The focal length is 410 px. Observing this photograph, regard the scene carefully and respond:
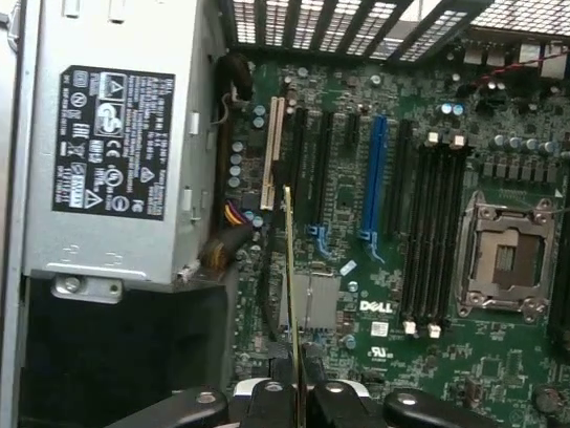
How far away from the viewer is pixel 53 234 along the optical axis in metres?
0.178

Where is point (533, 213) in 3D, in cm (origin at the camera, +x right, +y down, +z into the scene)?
(19.8, 0.0, 33.5)

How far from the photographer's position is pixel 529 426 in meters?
0.347

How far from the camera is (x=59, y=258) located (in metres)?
0.178

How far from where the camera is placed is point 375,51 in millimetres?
307

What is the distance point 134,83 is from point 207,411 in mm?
142

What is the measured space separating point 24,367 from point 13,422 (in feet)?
0.086

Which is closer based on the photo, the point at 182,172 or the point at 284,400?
the point at 284,400

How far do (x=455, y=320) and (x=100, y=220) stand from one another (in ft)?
0.940

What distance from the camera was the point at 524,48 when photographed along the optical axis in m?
0.307

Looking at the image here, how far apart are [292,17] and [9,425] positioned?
0.269 m

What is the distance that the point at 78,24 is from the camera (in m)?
0.175

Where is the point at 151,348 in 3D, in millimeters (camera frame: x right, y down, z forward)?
(-59, 60, 179)

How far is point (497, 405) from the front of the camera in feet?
1.130

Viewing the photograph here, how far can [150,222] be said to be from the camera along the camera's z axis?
181 mm

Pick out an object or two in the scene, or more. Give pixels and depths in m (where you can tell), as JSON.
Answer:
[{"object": "thin green ram stick", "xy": [289, 277]}, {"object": "power supply", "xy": [110, 142], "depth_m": 0.178}]

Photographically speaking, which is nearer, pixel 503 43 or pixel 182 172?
pixel 182 172

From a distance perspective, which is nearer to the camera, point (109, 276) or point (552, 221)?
point (109, 276)
